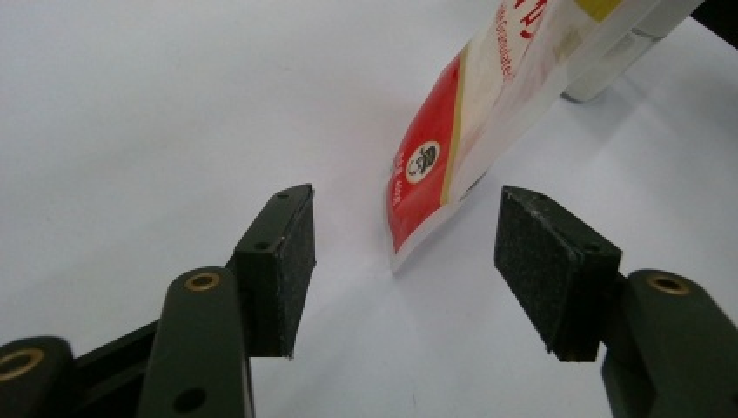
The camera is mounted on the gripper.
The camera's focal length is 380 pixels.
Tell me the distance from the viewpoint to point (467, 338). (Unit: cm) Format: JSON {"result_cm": 18.5}
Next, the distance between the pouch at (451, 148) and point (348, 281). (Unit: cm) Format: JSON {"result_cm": 7.8}
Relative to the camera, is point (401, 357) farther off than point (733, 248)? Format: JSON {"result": false}
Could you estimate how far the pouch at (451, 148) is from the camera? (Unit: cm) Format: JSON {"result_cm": 15.7}
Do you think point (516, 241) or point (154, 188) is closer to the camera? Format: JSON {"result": "point (516, 241)"}
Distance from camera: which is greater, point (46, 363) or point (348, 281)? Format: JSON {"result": "point (348, 281)"}
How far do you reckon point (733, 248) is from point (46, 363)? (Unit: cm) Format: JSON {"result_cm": 39.1}
